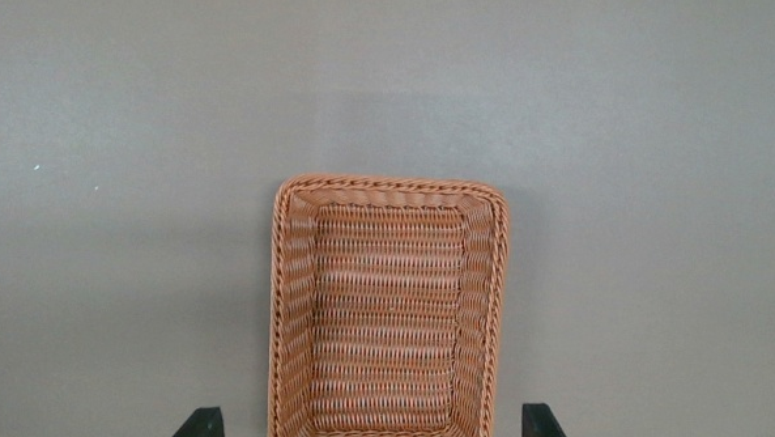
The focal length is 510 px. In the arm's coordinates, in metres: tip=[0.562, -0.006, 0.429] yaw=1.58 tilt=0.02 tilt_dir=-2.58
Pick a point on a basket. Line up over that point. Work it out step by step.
Basket: at (391, 266)
Spot straight below the gripper: (397, 243)
Gap right in the picture ≈ -0.007 m
Gap up in the picture ≈ -0.026 m
Picture right, in the arm's axes = (cos(yaw), sin(yaw)) = (cos(1.58), sin(1.58)) = (-0.009, 1.000)
Picture up, in the arm's axes = (-sin(yaw), cos(yaw)) = (-1.000, -0.009)
Move = gap right × picture right + gap up × picture up = -0.007 × (-0.009, 1.000) + (-0.026) × (-1.000, -0.009) = (0.026, -0.007) m
Target = tip + move = (0.562, -0.006) + (0.026, -0.007) = (0.588, -0.013) m
Distance to move = √(0.026² + (-0.007)²) = 0.027 m
Already lined up (within 0.02 m)? 0.027 ≥ 0.02, so no
